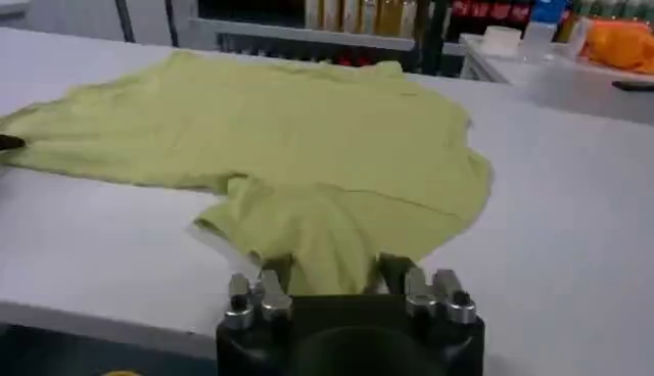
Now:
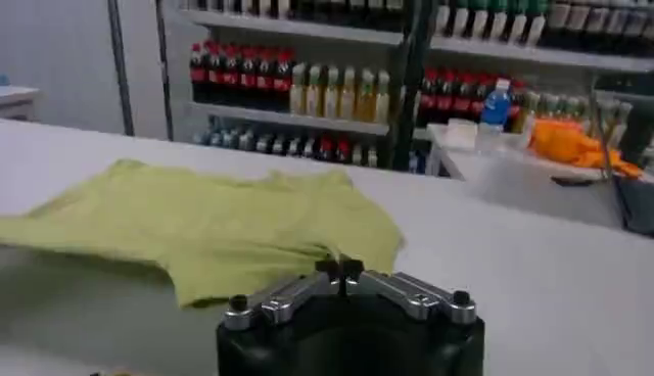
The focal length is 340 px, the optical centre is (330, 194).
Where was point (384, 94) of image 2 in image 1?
[411, 2]
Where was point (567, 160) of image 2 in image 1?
[627, 66]
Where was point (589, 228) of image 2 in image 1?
out of view
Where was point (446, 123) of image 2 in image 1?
[482, 33]
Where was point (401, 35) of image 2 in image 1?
out of view
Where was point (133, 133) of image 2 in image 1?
hidden
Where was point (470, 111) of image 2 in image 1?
[511, 20]
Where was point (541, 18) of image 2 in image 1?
out of view
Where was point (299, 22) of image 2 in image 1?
out of view
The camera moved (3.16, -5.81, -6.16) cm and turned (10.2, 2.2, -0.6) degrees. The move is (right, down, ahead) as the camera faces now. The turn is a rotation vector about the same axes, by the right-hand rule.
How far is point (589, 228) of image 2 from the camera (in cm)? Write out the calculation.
In image 1: out of view, so can't triangulate
Estimated depth ≈ 60.4 cm
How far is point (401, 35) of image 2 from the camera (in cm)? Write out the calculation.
In image 1: out of view, so can't triangulate
Estimated depth ≈ 133.7 cm
